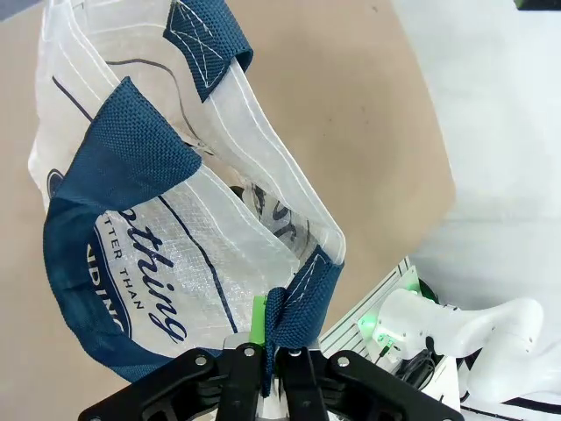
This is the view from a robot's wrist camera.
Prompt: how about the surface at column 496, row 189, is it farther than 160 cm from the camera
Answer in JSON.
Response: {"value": false}

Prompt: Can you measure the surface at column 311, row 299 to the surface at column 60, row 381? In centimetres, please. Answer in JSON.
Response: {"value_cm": 36.5}

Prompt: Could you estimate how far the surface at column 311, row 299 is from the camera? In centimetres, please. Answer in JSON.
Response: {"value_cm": 11.5}

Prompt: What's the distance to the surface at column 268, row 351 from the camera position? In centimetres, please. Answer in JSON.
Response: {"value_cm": 10.6}

